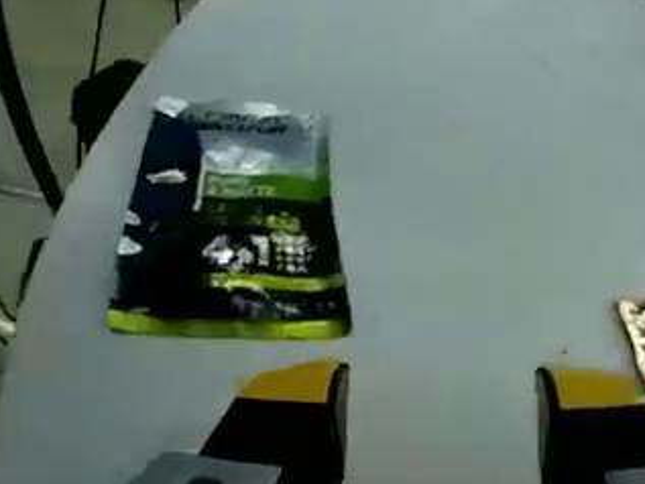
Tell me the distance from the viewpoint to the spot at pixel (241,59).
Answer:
314mm
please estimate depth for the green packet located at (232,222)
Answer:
225mm
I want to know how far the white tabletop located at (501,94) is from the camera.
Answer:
332mm
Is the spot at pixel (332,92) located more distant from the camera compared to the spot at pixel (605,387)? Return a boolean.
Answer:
true
